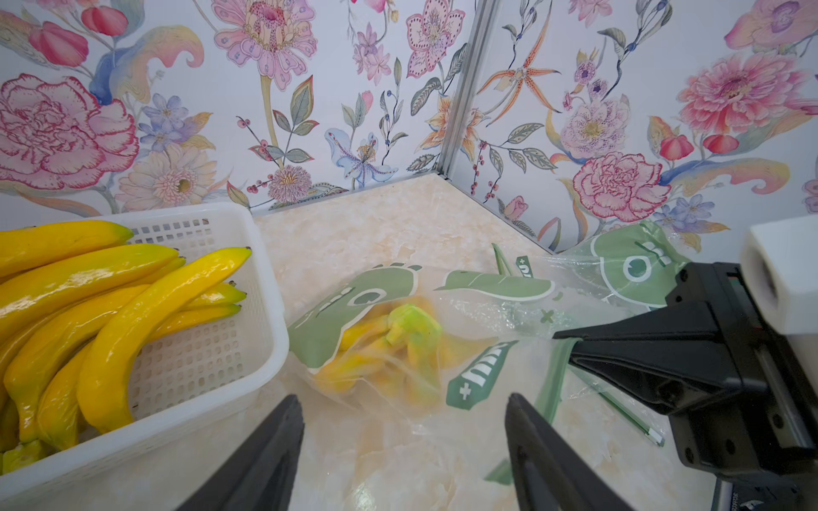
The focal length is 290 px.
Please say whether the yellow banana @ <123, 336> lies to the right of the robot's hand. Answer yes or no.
No.
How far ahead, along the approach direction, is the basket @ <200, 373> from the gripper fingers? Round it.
About 17 cm.
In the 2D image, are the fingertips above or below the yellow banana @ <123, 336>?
Below.
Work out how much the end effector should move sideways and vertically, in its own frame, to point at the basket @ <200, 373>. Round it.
Left by 23 cm, down by 18 cm.
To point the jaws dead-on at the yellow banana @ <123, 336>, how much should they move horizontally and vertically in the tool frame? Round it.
Left by 25 cm, down by 9 cm.
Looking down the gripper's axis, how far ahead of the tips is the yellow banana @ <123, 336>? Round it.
About 13 cm.
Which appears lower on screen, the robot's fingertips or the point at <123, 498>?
The point at <123, 498>.
